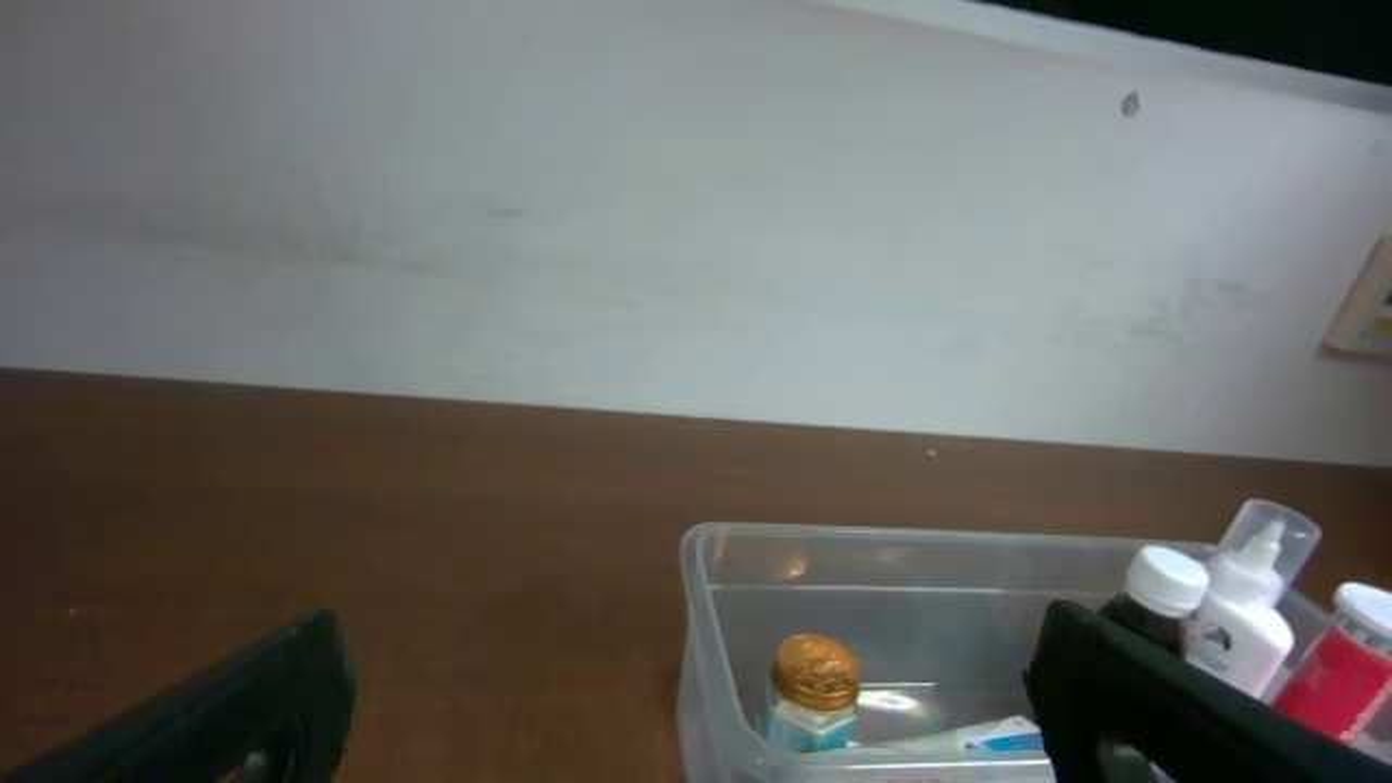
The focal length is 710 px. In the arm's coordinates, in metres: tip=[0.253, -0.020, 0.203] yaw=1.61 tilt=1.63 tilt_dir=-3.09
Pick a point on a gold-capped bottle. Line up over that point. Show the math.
Gold-capped bottle: pixel (812, 686)
Going straight down, the gripper lands: below the picture
Offset right in the picture ≈ 0.077 m
Offset up in the picture ≈ 0.162 m
Picture right, in the arm's axes = (cos(yaw), sin(yaw)) = (cos(1.61), sin(1.61)) = (-0.039, 0.999)
Picture up, in the arm's axes = (-sin(yaw), cos(yaw)) = (-0.999, -0.039)
Move = offset right * picture right + offset up * picture up = 0.077 * (-0.039, 0.999) + 0.162 * (-0.999, -0.039) = (-0.165, 0.071) m
Target = tip + move = (0.253, -0.020) + (-0.165, 0.071) = (0.088, 0.051) m
Distance to move = sqrt((-0.165)^2 + 0.071^2) = 0.180 m
Already lined up (within 0.02 m)? 0.180 >= 0.02, so no
